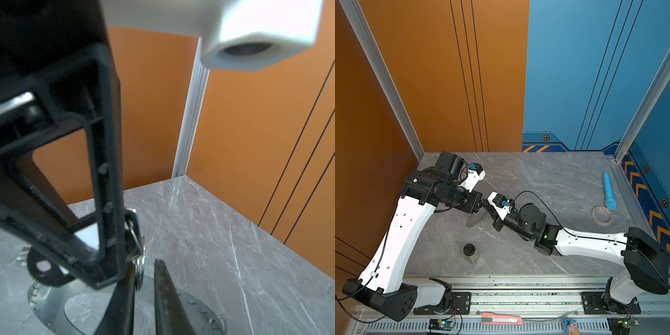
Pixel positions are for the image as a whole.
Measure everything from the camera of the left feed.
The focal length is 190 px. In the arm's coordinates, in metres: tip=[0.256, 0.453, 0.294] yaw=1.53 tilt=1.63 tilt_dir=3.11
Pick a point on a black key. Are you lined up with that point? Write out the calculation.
Black key: pixel (38, 271)
Going straight down, the gripper lands at: (142, 269)
Error right in the picture ≈ -0.045 m
Error up in the picture ≈ -0.010 m
Picture right, in the arm's axes = (cos(yaw), sin(yaw)) = (cos(1.53), sin(1.53)) = (0.041, 0.999)
Picture up, in the arm's axes = (-sin(yaw), cos(yaw)) = (-0.999, 0.041)
Move = error right × picture right + error up × picture up = -0.045 × (0.041, 0.999) + (-0.010) × (-0.999, 0.041) = (0.008, -0.045) m
New position = tip + move = (0.256, 0.453) + (0.008, -0.045) = (0.264, 0.408) m
Distance to move = √(0.008² + (-0.045)²) = 0.046 m
Lined up (within 0.02 m)? 0.046 ≥ 0.02, so no
